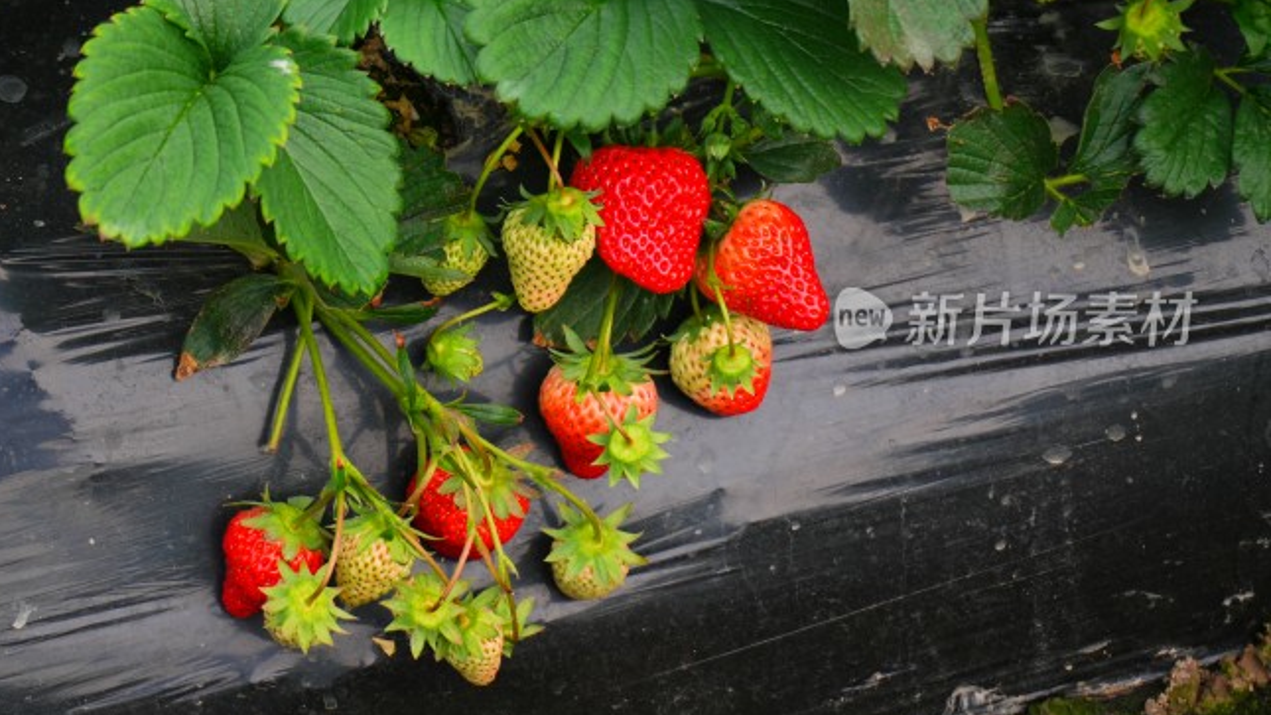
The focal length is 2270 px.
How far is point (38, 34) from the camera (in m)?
0.574
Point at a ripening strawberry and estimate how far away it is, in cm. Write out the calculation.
Position in the image: (602, 414)
Edges: (562, 351), (639, 483)
Span in the image = sqrt((639 - 562)^2 + (483 - 351)^2) = 153 px
Physical span ≈ 3.8 cm
Distance = focal length * physical span / span in the image = 2270 * 3.8 / 153 = 56.4 cm
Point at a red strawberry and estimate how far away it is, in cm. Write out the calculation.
Position in the image: (647, 211)
Edges: (625, 146), (674, 290)
Span in the image = sqrt((674 - 625)^2 + (290 - 146)^2) = 152 px
Physical span ≈ 3.7 cm
Distance = focal length * physical span / span in the image = 2270 * 3.7 / 152 = 55.3 cm
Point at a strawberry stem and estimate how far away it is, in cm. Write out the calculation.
Position in the image: (320, 379)
Edges: (300, 294), (339, 469)
Span in the image = sqrt((339 - 300)^2 + (469 - 294)^2) = 179 px
Physical span ≈ 4.4 cm
Distance = focal length * physical span / span in the image = 2270 * 4.4 / 179 = 55.8 cm
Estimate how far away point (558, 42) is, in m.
0.510
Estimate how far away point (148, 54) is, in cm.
48.9
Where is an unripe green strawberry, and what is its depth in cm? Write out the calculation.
Position in the image: (548, 245)
Edges: (525, 310), (570, 188)
Span in the image = sqrt((570 - 525)^2 + (310 - 188)^2) = 130 px
Physical span ≈ 3.2 cm
Distance = focal length * physical span / span in the image = 2270 * 3.2 / 130 = 55.9 cm
